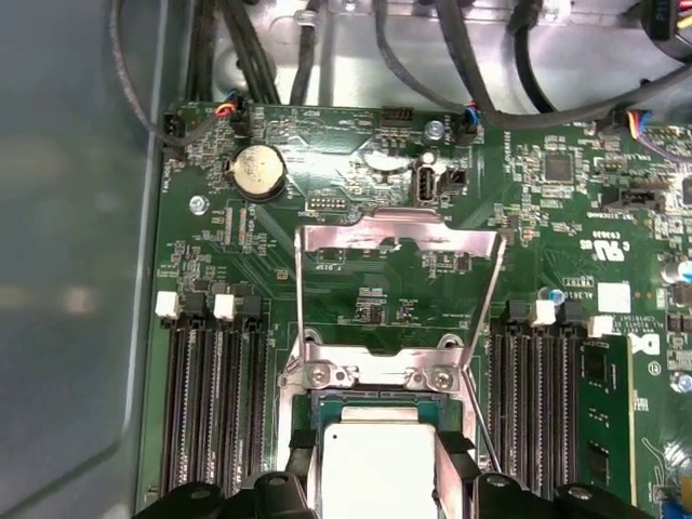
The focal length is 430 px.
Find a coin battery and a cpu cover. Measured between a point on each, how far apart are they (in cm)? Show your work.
Coin battery: pixel (257, 169), depth ≈ 16.9 cm
Cpu cover: pixel (400, 229), depth ≈ 16.6 cm
Gap across the image ≈ 6.1 cm
Depth gap = 16.9 − 16.6 = 0.3 cm
Distance = √(gap across the image² + depth gap²) = √(6.1² + 0.3²) = 6.1 cm
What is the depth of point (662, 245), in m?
0.174
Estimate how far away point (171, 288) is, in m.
0.169
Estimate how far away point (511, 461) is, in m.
0.162
